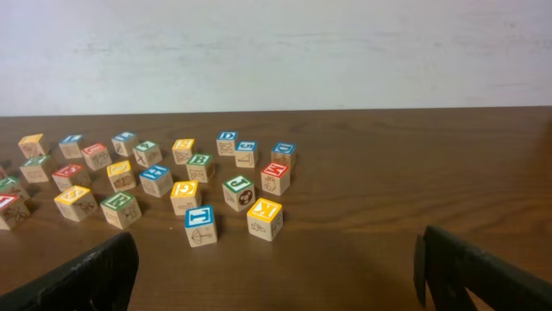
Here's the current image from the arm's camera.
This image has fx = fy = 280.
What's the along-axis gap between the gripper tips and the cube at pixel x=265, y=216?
17.4 centimeters
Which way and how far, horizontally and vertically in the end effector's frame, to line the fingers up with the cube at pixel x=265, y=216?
1.0 centimeters to the left, then 11.4 centimeters down
